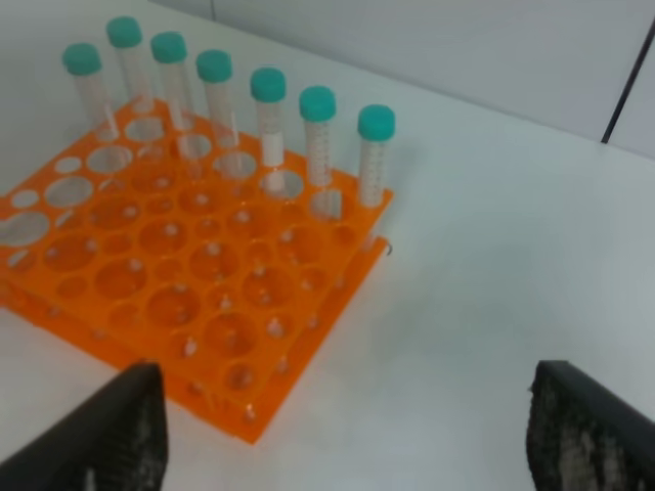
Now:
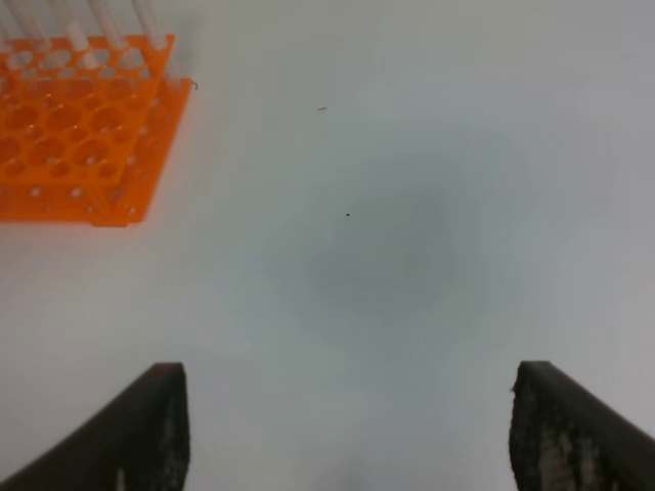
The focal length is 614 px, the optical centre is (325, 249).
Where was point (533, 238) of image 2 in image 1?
out of view
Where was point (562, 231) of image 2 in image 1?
out of view
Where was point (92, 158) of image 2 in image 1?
[229, 339]
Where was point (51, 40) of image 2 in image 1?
[240, 137]
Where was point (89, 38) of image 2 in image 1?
[286, 153]
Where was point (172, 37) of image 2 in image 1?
[390, 194]
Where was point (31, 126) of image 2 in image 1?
[170, 255]
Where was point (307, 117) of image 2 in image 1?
[527, 362]
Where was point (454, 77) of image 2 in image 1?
out of view
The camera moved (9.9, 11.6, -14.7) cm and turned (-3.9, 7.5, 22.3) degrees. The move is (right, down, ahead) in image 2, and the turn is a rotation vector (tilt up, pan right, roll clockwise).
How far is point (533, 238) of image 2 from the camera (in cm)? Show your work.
In image 1: out of view, so can't triangulate
Depth ≈ 43.4 cm
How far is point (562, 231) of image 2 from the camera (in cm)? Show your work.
In image 1: out of view, so can't triangulate
Depth ≈ 43.4 cm
